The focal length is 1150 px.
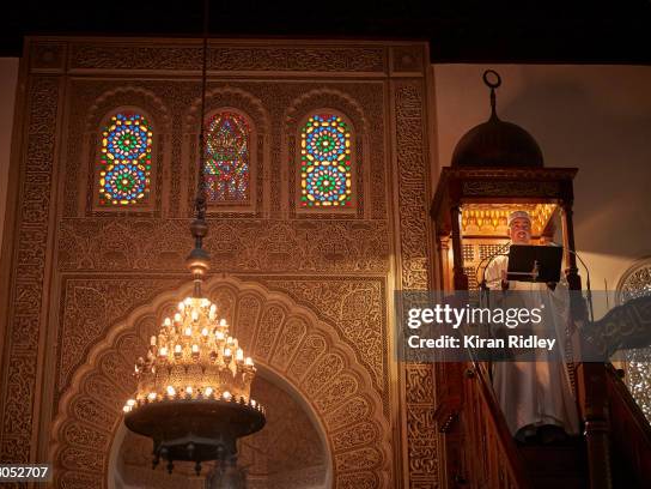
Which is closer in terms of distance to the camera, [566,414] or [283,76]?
[566,414]

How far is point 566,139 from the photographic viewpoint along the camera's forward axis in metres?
8.64

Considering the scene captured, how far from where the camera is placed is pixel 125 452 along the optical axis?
26.7 feet

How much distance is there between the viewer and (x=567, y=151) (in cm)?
859

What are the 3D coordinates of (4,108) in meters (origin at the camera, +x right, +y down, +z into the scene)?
(-2.39, -1.01, 8.59)

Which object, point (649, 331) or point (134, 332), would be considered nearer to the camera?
point (649, 331)

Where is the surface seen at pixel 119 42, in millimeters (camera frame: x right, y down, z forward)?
(-1579, -1543, 8824)

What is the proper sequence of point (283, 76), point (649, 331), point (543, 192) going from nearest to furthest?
point (649, 331)
point (543, 192)
point (283, 76)

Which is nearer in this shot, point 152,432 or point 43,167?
point 152,432

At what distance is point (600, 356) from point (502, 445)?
82 cm

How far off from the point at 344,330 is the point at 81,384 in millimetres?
1824

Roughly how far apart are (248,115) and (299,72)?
52cm

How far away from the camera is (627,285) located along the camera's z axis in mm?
8175

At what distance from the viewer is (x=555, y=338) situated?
7.09 meters

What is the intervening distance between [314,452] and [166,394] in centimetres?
239

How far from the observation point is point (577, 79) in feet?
29.1

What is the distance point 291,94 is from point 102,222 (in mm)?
1729

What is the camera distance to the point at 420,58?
29.1 feet

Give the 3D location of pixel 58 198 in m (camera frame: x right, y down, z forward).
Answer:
(-1.93, -0.33, 8.32)

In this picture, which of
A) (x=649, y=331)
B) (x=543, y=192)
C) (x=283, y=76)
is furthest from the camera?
(x=283, y=76)

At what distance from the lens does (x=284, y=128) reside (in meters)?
8.63

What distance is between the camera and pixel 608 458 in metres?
5.61

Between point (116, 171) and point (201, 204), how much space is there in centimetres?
208
